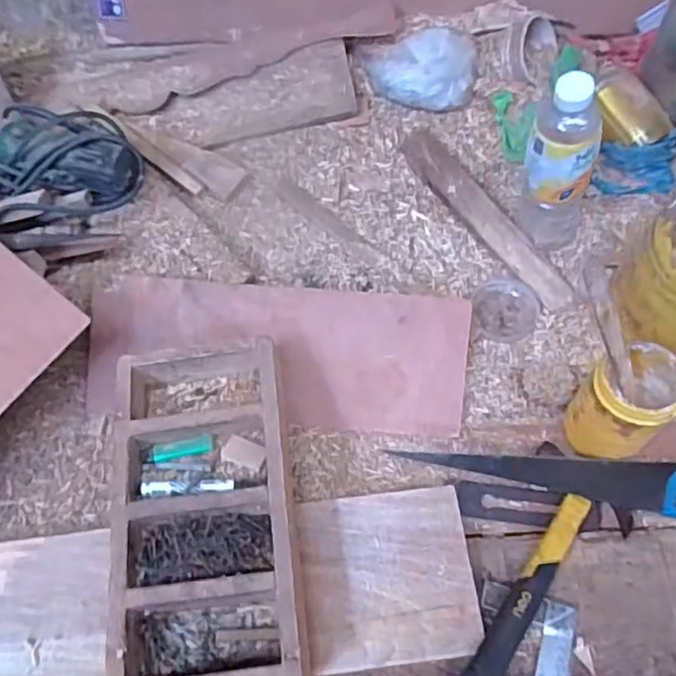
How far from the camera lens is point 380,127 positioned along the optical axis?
0.935m

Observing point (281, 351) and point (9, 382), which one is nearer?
point (9, 382)

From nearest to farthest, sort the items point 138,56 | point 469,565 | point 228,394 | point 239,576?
point 239,576
point 469,565
point 228,394
point 138,56

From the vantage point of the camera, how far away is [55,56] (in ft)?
3.260

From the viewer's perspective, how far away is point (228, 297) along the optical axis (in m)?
0.806

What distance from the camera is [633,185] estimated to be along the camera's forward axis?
899 mm

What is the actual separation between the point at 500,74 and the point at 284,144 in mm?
313

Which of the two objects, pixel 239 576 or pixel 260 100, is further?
pixel 260 100

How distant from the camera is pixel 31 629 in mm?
653

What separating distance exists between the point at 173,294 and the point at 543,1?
671 mm

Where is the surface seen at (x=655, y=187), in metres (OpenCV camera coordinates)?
(0.428, -0.200, 0.893)

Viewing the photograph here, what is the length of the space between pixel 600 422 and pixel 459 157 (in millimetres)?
436

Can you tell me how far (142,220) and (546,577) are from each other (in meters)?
0.649

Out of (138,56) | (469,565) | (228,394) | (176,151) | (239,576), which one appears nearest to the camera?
(239,576)

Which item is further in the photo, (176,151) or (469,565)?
(176,151)

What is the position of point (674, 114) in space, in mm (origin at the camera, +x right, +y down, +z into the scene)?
(450, -296, 896)

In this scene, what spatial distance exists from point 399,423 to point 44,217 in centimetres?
52.0

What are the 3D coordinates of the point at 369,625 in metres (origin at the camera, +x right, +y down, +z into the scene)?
(0.033, 0.302, 0.646)

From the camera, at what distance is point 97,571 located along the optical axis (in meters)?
0.684

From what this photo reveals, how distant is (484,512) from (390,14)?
0.686 metres

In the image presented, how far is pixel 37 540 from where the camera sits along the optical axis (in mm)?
711

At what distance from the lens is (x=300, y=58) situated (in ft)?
3.005

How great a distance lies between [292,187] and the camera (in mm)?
893
